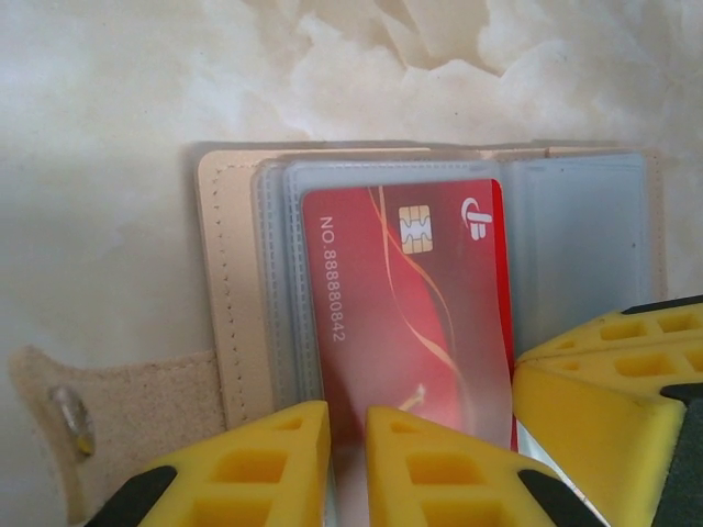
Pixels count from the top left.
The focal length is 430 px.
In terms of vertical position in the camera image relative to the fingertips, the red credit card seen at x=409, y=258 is further up.
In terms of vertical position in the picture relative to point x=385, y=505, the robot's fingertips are further up.
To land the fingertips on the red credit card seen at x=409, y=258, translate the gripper 0.014 metres right, 0.030 metres up and 0.022 metres forward.
